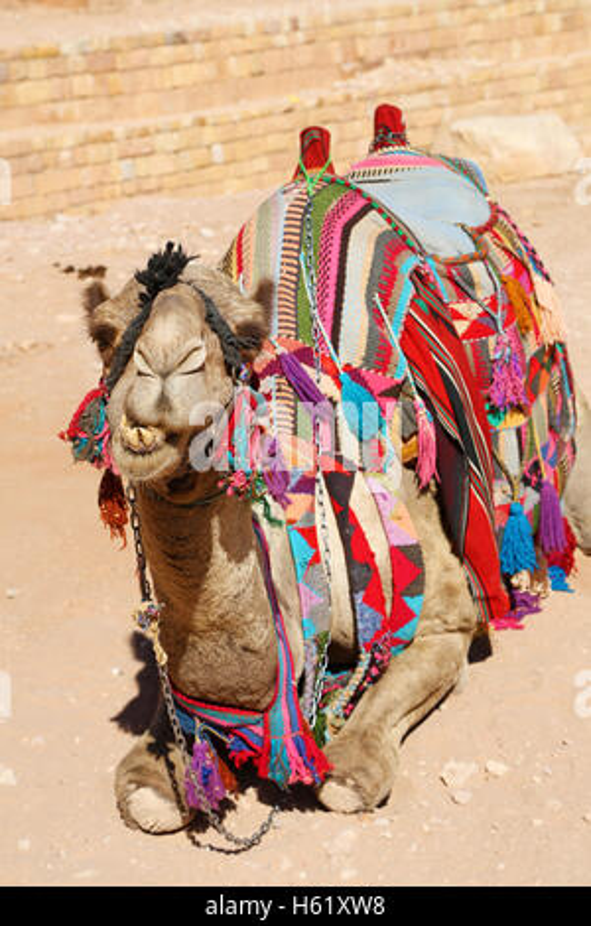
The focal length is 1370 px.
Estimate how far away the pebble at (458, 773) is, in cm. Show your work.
Edges: (440, 774), (475, 774)
True size ≈ 12.6 cm
Apparent size = 475 − 440 = 35 px
Distance from the camera = focal length × true size ÷ apparent size = 1370 × 12.6 ÷ 35 = 493.2 cm
